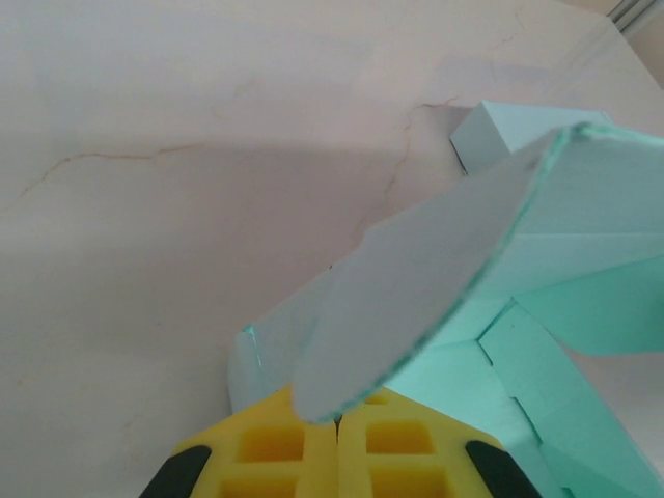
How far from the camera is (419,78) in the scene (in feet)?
1.135

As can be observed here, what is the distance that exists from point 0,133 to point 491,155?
0.937ft

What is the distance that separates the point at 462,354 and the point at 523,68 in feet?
1.148

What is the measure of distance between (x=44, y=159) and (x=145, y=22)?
0.121 metres

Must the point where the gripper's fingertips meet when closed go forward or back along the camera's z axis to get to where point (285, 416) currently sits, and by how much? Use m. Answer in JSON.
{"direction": "back", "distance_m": 0.021}

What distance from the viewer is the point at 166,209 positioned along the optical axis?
0.206 m

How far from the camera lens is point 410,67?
0.349 m

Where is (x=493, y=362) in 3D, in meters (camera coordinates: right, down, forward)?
(0.087, 0.062, 0.220)

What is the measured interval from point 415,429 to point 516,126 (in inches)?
10.84

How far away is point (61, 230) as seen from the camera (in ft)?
0.596

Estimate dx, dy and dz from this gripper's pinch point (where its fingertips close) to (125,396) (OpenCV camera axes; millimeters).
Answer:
(-85, 25, 69)

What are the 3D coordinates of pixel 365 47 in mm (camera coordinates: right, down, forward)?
(27, -167, 336)

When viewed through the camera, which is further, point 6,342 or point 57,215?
point 57,215

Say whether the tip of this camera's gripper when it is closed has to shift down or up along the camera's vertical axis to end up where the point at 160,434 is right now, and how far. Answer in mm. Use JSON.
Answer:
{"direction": "down", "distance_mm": 39}

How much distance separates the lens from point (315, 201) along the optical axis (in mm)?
244

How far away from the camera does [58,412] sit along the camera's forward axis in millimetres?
152

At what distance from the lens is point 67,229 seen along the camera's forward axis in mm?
183

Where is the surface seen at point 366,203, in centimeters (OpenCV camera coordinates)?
(2.2, -2.8, 25.9)

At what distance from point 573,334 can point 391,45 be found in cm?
28.0

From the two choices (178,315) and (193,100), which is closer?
(178,315)

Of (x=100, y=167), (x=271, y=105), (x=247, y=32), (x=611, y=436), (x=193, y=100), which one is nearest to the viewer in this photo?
(x=611, y=436)

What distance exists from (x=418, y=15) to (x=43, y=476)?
1.446 ft

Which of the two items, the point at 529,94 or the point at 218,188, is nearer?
the point at 218,188

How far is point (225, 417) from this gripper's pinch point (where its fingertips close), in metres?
0.100

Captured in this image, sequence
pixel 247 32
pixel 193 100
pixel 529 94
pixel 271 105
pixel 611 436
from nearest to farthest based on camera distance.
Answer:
pixel 611 436 < pixel 193 100 < pixel 271 105 < pixel 247 32 < pixel 529 94

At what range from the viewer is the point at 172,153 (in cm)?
22.2

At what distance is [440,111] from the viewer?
336mm
